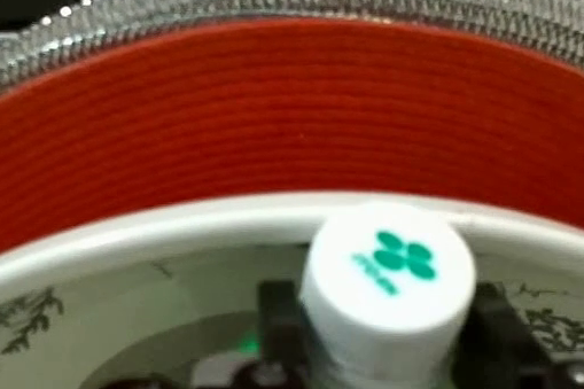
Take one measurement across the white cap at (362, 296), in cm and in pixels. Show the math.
True size ≈ 2.9 cm
Edges: (301, 279), (461, 325)
Size in the image = √((461 − 301)² + (325 − 279)²) = 166 px
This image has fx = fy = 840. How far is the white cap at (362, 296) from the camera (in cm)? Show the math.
Depth = focal length × true size ÷ size in the image = 840 × 2.9 ÷ 166 = 14.7 cm
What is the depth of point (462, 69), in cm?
22.0
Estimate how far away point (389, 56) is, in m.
0.217
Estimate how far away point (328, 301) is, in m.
0.150
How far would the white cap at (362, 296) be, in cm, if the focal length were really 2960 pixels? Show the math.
Depth = focal length × true size ÷ size in the image = 2960 × 2.9 ÷ 166 = 51.7 cm
